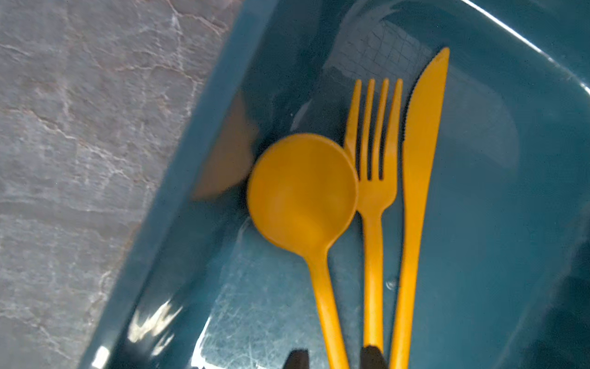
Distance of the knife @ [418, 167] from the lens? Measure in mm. Approximately 123 mm.
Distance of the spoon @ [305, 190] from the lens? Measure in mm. Approximately 113 mm.
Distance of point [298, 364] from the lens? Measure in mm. Approximately 83 mm.
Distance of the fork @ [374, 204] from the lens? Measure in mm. Approximately 124 mm.
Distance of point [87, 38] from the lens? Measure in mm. Approximately 123 mm.
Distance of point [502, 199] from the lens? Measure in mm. Approximately 127 mm.
